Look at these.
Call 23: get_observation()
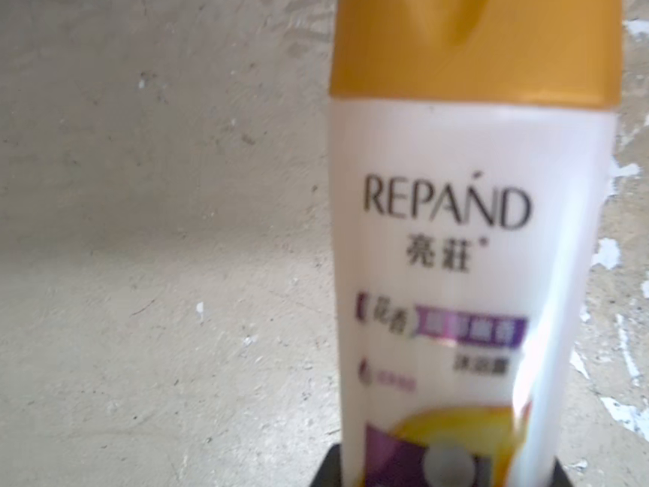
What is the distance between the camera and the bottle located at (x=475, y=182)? The camera is 57 mm from the bottle located at (x=475, y=182).
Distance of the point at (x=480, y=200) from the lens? Around 58 mm.
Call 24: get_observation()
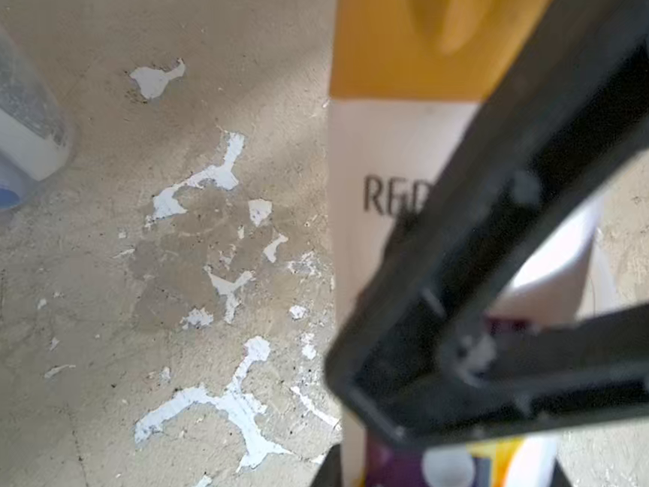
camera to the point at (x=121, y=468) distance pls Looks like 283 mm.
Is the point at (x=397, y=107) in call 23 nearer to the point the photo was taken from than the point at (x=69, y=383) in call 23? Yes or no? yes
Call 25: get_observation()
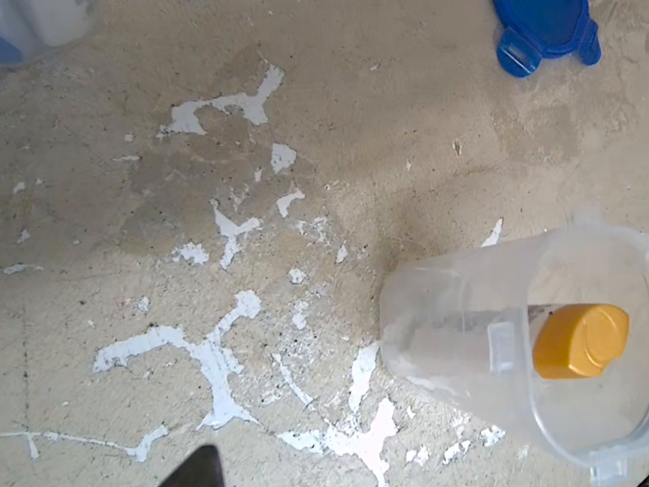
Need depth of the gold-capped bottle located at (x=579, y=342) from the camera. 181 mm, roughly.
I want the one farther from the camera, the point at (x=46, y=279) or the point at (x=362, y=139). It would be the point at (x=362, y=139).
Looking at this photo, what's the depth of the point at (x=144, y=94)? 266 mm.
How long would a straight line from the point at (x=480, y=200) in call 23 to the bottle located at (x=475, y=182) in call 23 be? Straight line: 2 mm.
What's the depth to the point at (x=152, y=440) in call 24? It's roughly 286 mm from the lens.
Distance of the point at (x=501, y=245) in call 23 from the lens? Its depth is about 58 mm.
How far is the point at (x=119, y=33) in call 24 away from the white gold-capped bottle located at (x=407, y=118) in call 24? Around 321 mm, point to point.
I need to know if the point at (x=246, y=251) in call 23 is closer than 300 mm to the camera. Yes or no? yes
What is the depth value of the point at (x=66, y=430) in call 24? I'd say 285 mm.
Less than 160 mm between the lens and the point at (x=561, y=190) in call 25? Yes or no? no
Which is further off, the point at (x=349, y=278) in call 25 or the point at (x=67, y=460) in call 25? Farther: the point at (x=349, y=278) in call 25
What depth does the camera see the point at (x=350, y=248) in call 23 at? 69 mm or so.
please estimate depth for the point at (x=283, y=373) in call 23 205 mm or so.
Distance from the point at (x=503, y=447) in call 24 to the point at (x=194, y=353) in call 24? Straight line: 251 mm.
